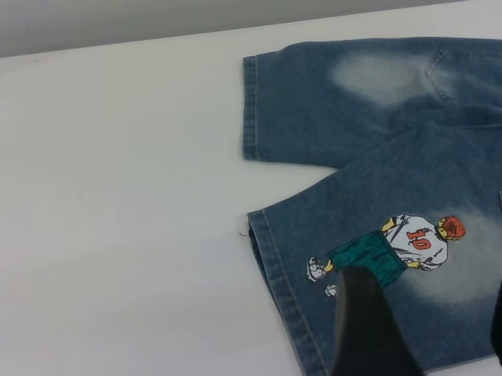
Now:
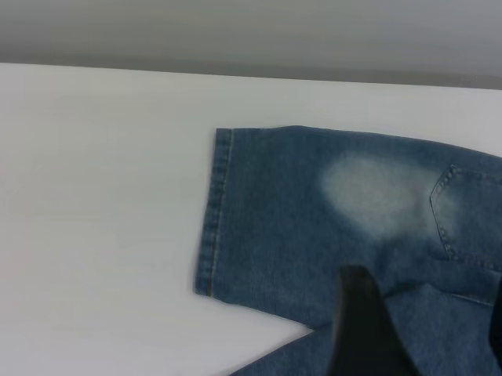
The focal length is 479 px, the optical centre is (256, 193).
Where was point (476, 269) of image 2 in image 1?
[473, 109]
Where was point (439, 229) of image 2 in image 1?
[438, 91]
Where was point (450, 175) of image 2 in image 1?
[441, 56]
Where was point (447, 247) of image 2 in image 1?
[447, 102]
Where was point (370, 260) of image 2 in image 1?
[382, 120]
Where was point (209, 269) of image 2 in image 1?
[253, 141]
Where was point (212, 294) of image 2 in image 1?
[257, 155]
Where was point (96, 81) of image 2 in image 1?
[147, 44]
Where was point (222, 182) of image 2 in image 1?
[253, 89]
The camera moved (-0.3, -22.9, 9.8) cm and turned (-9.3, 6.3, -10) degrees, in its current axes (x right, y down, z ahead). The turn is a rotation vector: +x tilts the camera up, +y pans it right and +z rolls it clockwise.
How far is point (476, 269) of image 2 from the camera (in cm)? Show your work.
Same point in image 1: (473, 109)
Lens distortion: small
Corrected for the turn = (473, 109) rotated by (9.3, -6.3, 10) degrees = (437, 67)
Shift in y = 67 − 269 = -202 px
Pixels from centre = 67 − 193 = -126 px
Depth = (focal length × move down − pixels from centre × move ahead) ÷ shift = (479 × (-22.9) − (-126) × 9.8) ÷ (-202) = (-10969.1 − (-1234.8)) ÷ (-202) = -9734.3 ÷ (-202) = 48.2 cm
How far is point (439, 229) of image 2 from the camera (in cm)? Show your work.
Same point in image 1: (438, 91)
Lens distortion: small
Corrected for the turn = (438, 91) rotated by (9.3, -6.3, 10) degrees = (408, 42)
Shift in y = 42 − 229 = -187 px
Pixels from centre = 42 − 193 = -151 px
Depth = (focal length × move down − pixels from centre × move ahead) ÷ shift = (479 × (-22.9) − (-151) × 9.8) ÷ (-187) = (-10969.1 − (-1479.8)) ÷ (-187) = -9489.3 ÷ (-187) = 50.7 cm
